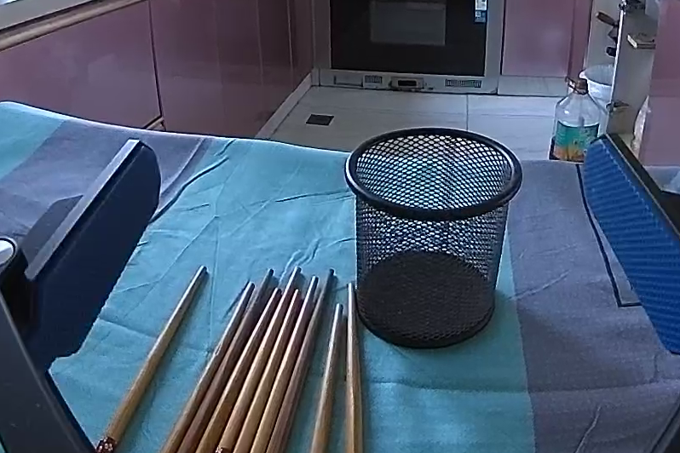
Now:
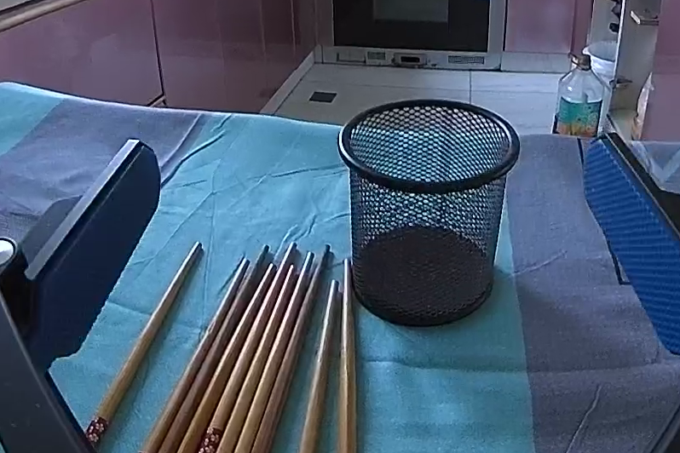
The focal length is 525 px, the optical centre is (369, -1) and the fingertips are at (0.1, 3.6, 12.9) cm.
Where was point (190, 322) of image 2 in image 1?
[196, 345]
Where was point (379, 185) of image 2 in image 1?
[385, 211]
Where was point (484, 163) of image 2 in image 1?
[486, 190]
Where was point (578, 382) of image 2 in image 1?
[578, 401]
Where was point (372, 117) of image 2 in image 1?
[377, 146]
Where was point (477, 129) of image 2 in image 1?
[480, 157]
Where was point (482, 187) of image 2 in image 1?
[484, 214]
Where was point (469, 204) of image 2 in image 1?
[471, 230]
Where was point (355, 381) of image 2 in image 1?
[361, 402]
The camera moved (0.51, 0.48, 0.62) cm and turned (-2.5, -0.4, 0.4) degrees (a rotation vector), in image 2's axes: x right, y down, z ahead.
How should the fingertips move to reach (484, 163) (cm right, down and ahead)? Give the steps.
Same point in image 1: (486, 190)
Lens distortion: too large to triangulate
Depth ≈ 25.8 cm
Right of the camera ≈ 6.0 cm
Down from the camera ≈ 8.5 cm
Offset = (right, down, depth) - fingertips = (6.0, 8.5, 25.8) - (0.1, 3.6, 12.9) = (5.9, 4.9, 12.9) cm
Between the fingers? no
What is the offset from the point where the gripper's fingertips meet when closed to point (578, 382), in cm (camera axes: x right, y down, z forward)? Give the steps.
Same point in image 1: (578, 401)
Lens distortion: too large to triangulate
Depth ≈ 18.2 cm
Right of the camera ≈ 9.8 cm
Down from the camera ≈ 18.0 cm
Offset = (right, down, depth) - fingertips = (9.8, 18.0, 18.2) - (0.1, 3.6, 12.9) = (9.7, 14.4, 5.3) cm
Between the fingers? no
